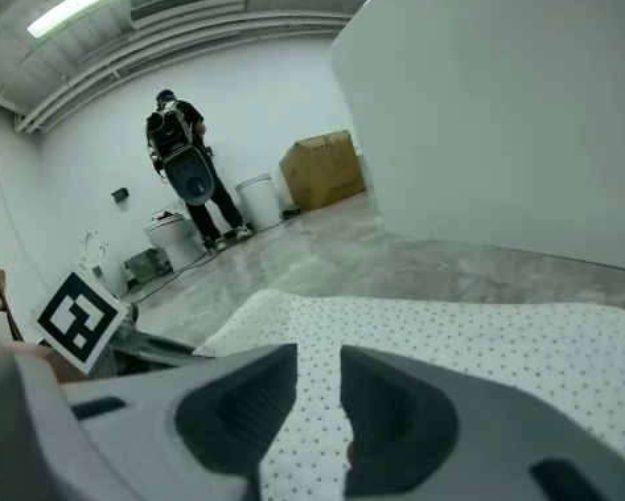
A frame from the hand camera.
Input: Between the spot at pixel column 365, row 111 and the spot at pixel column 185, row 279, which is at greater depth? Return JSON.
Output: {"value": "spot at pixel column 185, row 279"}
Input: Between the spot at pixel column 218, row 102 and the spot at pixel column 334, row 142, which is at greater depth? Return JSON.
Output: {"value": "spot at pixel column 218, row 102"}
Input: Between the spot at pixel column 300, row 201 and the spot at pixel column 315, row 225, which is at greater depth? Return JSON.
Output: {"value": "spot at pixel column 300, row 201"}
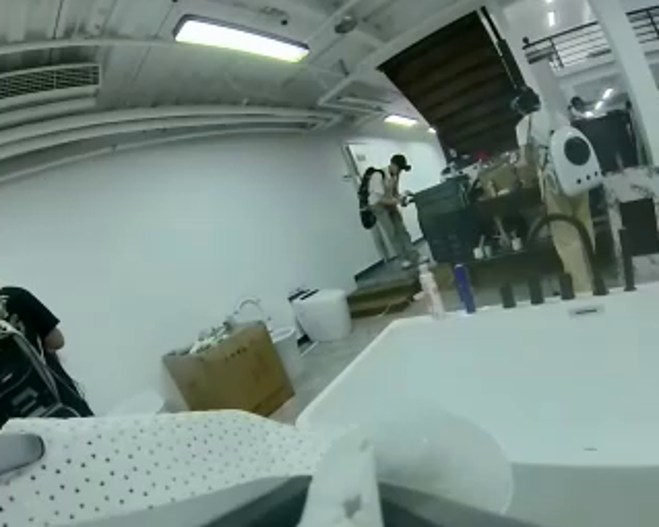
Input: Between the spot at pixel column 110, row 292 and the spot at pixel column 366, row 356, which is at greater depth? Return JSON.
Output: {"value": "spot at pixel column 110, row 292"}
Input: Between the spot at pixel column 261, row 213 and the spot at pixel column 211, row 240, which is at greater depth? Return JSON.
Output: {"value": "spot at pixel column 261, row 213"}
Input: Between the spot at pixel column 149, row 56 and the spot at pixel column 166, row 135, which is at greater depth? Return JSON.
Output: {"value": "spot at pixel column 166, row 135"}
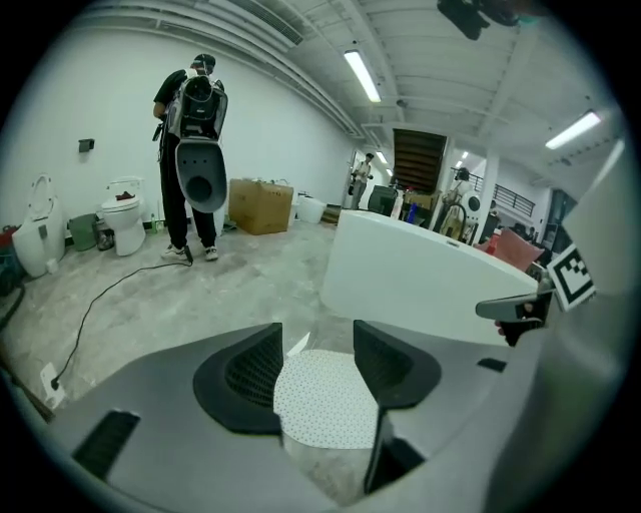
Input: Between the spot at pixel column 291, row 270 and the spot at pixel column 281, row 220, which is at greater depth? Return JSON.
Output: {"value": "spot at pixel column 281, row 220"}
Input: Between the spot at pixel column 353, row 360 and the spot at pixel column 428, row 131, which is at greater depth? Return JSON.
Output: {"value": "spot at pixel column 428, row 131"}
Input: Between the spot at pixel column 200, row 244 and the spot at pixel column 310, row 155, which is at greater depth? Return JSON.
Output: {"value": "spot at pixel column 310, row 155"}
